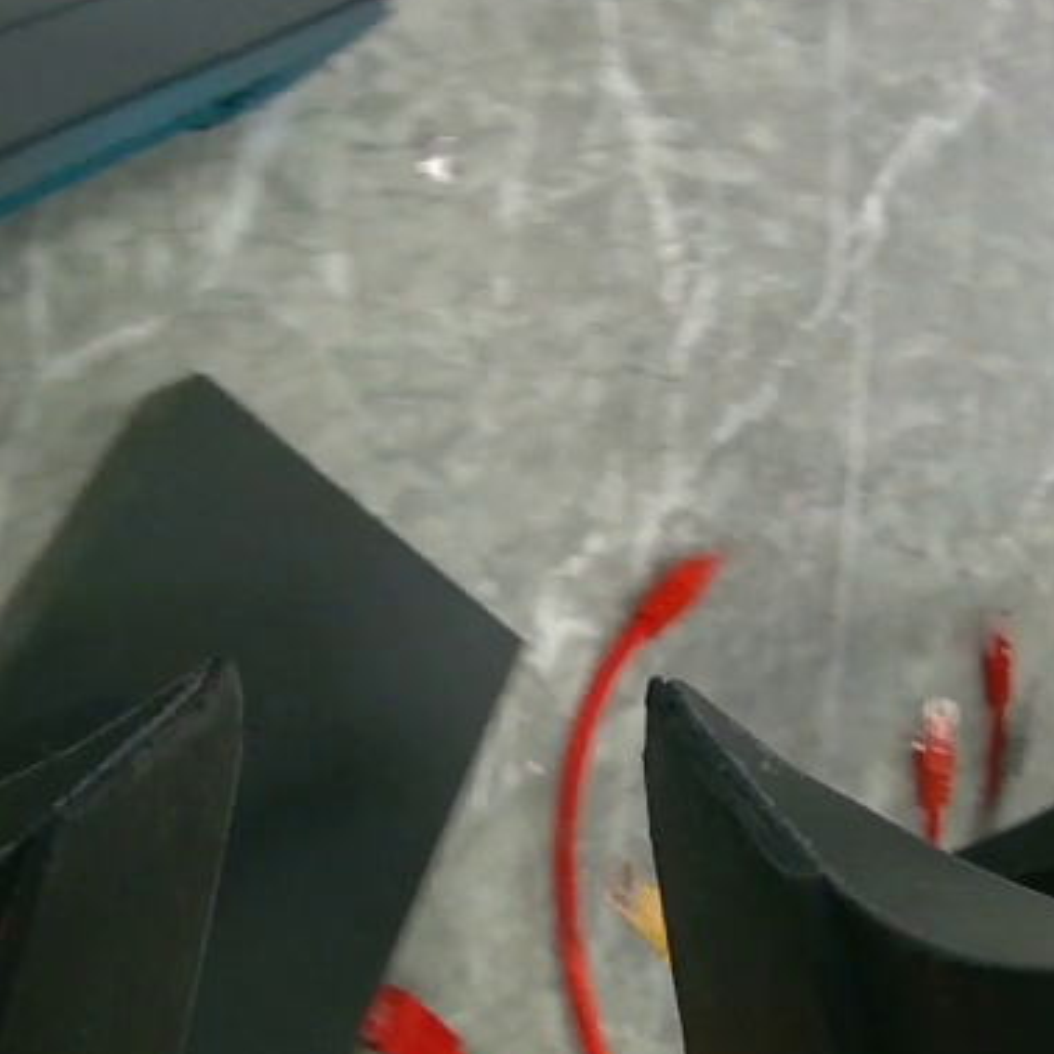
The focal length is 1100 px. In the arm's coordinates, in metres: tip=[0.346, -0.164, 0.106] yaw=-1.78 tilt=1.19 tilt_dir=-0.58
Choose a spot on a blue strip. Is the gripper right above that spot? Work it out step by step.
Blue strip: pixel (218, 93)
Going straight down, the gripper lands at: (141, 710)
Error right in the picture ≈ -0.015 m (measured in the arm's xy plane; from this camera angle, the point appears right of the landing spot)
Error up in the picture ≈ 0.107 m
Picture right, in the arm's axes = (cos(yaw), sin(yaw)) = (cos(-1.78), sin(-1.78)) = (-0.208, -0.978)
Picture up, in the arm's axes = (-sin(yaw), cos(yaw)) = (0.978, -0.208)
Move = error right × picture right + error up × picture up = -0.015 × (-0.208, -0.978) + 0.107 × (0.978, -0.208) = (0.108, -0.008) m
Goal = tip + move = (0.346, -0.164) + (0.108, -0.008) = (0.454, -0.172) m
Length of the move = √(0.108² + (-0.008)²) = 0.108 m
Lined up (within 0.02 m)? 0.108 ≥ 0.02, so no
